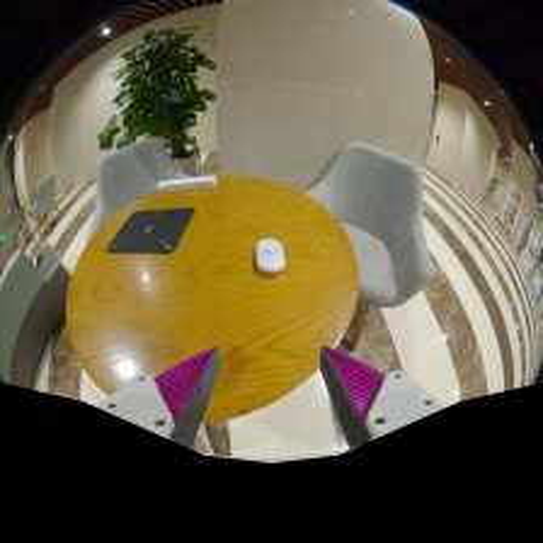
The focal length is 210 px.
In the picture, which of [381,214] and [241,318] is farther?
[381,214]

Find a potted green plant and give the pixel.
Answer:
(161, 88)

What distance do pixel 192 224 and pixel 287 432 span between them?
1118mm

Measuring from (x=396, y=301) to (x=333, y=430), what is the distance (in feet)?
2.616

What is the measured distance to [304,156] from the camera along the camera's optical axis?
111.7 centimetres

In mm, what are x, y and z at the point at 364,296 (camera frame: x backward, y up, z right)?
(-919, -122, 433)

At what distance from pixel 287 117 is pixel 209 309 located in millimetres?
1067

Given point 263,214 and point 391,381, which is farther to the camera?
point 263,214

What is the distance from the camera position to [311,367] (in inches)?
12.99

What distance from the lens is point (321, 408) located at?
1.002 meters

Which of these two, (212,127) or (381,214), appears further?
(212,127)

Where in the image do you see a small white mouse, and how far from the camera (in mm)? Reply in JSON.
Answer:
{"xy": [270, 255], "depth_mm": 450}

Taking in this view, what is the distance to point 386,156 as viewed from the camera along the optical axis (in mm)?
914

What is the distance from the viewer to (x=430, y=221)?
2.465m

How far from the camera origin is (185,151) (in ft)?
5.665

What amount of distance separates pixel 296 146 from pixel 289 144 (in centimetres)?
4.5

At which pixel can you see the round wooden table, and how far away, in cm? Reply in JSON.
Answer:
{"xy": [183, 304], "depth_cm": 39.2}

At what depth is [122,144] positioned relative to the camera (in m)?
1.026

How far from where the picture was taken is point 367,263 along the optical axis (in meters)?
0.981

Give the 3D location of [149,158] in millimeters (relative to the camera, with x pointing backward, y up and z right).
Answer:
(-1051, 721, -790)
